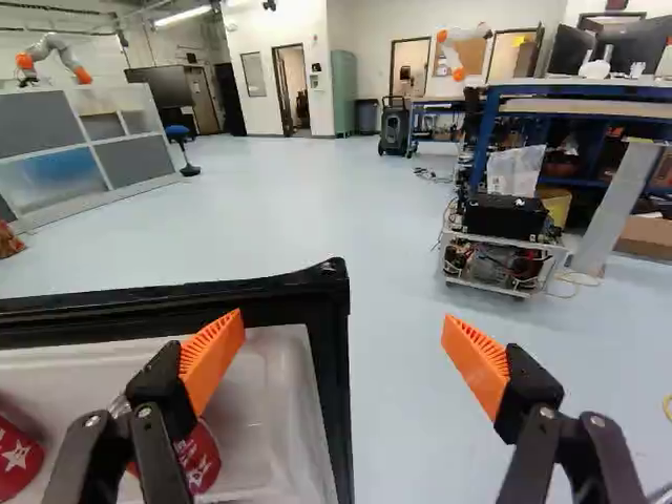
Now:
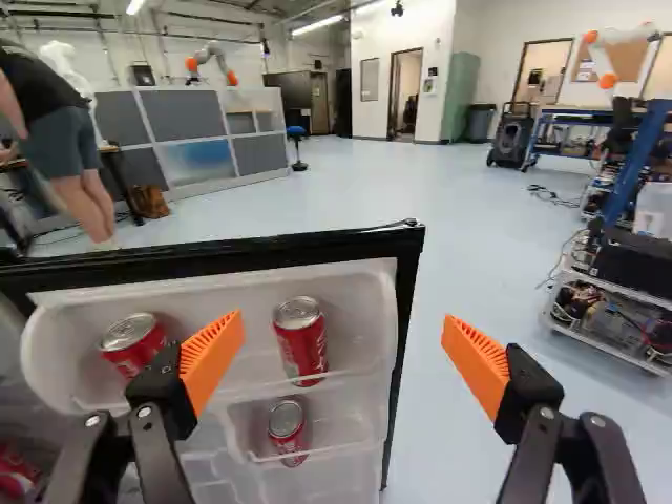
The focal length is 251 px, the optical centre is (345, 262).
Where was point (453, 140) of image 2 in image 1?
[346, 133]
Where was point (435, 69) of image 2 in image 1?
[318, 65]
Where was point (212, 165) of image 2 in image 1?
[73, 180]
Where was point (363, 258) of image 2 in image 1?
moved
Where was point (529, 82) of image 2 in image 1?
[401, 77]
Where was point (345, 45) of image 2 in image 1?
[220, 38]
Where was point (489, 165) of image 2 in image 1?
[381, 154]
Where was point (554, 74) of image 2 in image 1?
[420, 69]
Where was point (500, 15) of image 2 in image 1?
[367, 14]
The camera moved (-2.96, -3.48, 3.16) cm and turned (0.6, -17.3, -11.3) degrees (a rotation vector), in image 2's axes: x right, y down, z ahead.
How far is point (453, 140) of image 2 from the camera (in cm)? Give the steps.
In image 1: (346, 133)
Lens distortion: small
Corrected for the turn = (346, 133) rotated by (-0.6, 17.3, 11.3) degrees = (451, 139)
Shift in x = 451 - 453 = -2 px, too small to triangulate
Depth ~ 605.8 cm
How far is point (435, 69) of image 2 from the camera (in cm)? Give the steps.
In image 1: (318, 65)
Lens distortion: small
Corrected for the turn = (318, 65) rotated by (-0.6, 17.3, 11.3) degrees = (434, 68)
Shift in x = 434 - 435 = -1 px, too small to triangulate
Depth ~ 540.6 cm
